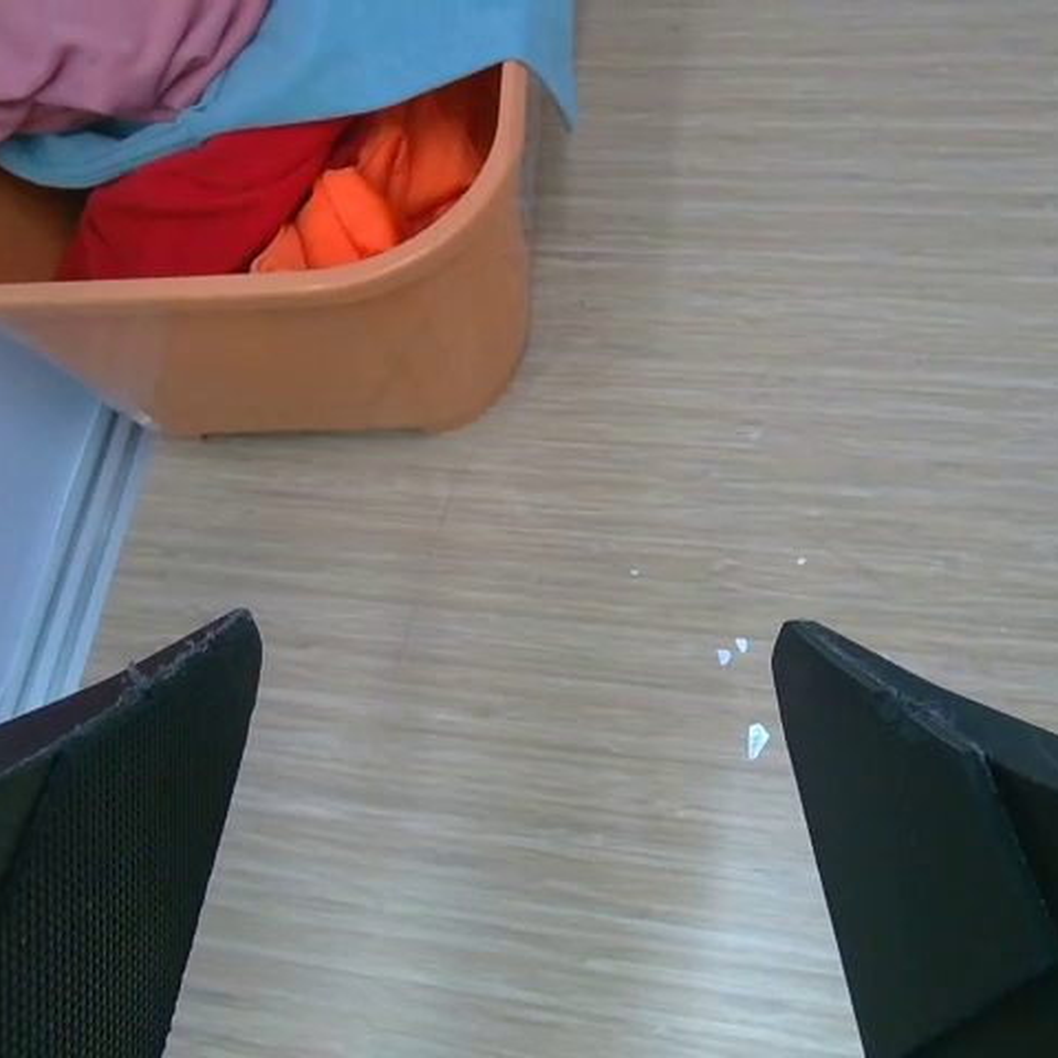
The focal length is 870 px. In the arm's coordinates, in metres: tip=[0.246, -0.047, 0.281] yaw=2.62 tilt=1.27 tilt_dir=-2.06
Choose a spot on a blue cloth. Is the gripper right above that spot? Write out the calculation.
Blue cloth: at (318, 60)
Going straight down, the gripper lands at: (602, 796)
Gap right in the image ≈ -0.096 m
Gap up in the image ≈ 0.268 m
Image right, in the arm's axes = (cos(yaw), sin(yaw)) = (cos(2.62), sin(2.62)) = (-0.867, 0.498)
Image up, in the arm's axes = (-sin(yaw), cos(yaw)) = (-0.498, -0.867)
Move = gap right · image right + gap up · image up = -0.096 · (-0.867, 0.498) + 0.268 · (-0.498, -0.867) = (-0.050, -0.280) m
Goal = tip + move = (0.246, -0.047) + (-0.050, -0.280) = (0.196, -0.327) m
Length of the move = √((-0.050)² + (-0.280)²) = 0.284 m
Lined up (within 0.02 m)? 0.284 ≥ 0.02, so no
